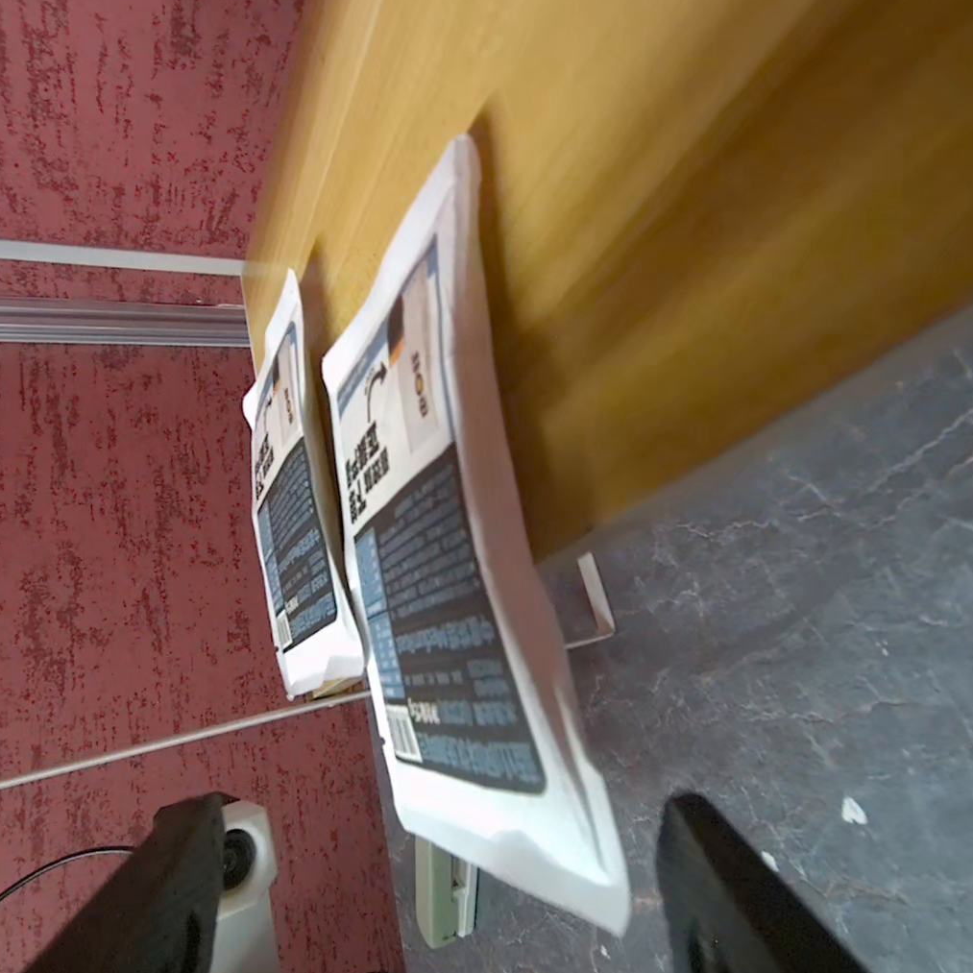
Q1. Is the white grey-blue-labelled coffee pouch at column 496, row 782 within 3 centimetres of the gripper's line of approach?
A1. Yes.

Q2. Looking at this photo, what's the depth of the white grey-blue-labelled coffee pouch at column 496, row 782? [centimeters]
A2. 11.5 centimetres.

